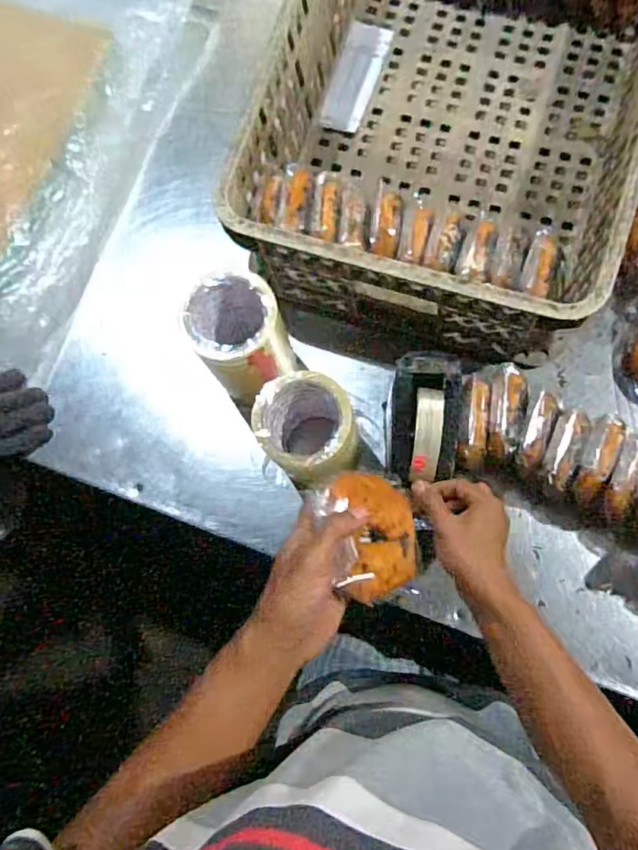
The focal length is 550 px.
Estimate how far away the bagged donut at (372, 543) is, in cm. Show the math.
Endpoints: (348, 472), (385, 600)
True size ≈ 10.9 cm
Apparent size = √((385 - 348)² + (600 - 472)²) = 133 px
Depth = focal length × true size / apparent size = 550 × 10.9 / 133 = 45.1 cm
